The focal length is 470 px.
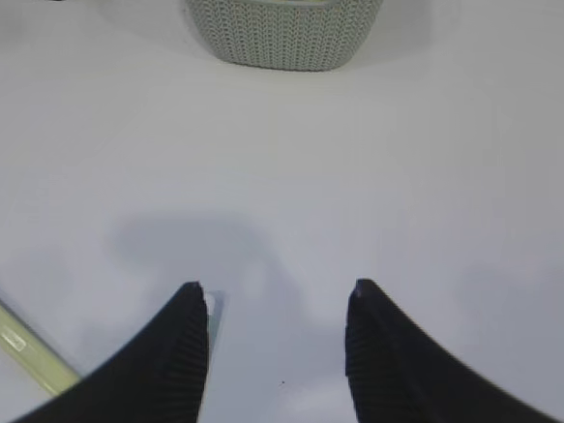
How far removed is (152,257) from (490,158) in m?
0.245

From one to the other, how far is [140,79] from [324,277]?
0.210m

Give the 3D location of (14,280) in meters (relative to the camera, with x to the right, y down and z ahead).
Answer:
(-0.164, 0.042, 0.295)

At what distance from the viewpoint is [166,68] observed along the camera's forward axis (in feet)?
1.226

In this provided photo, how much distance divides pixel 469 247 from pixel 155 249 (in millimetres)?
203

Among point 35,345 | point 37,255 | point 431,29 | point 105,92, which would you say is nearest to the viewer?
point 35,345

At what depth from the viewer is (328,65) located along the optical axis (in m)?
0.366

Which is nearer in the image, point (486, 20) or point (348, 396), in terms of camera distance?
point (348, 396)

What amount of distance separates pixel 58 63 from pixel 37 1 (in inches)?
3.03

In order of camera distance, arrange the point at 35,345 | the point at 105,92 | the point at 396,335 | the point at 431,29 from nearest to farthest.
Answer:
the point at 396,335 < the point at 35,345 < the point at 105,92 < the point at 431,29

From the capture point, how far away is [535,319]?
29.2 cm

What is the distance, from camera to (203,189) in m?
0.326

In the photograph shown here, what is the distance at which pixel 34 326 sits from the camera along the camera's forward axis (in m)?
0.283

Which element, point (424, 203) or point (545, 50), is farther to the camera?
point (545, 50)

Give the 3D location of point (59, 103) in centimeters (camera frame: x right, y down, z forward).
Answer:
(-16.7, -8.1, 35.6)

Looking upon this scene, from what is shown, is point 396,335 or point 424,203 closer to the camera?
point 396,335

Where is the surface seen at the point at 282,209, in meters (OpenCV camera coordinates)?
(0.000, -0.001, 0.320)

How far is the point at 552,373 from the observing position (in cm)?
27.8

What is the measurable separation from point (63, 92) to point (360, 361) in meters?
0.337

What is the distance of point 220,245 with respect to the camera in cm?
30.8

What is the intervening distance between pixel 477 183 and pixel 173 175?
21.2 cm

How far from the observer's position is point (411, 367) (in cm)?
8.0

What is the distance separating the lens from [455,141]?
1.140 feet
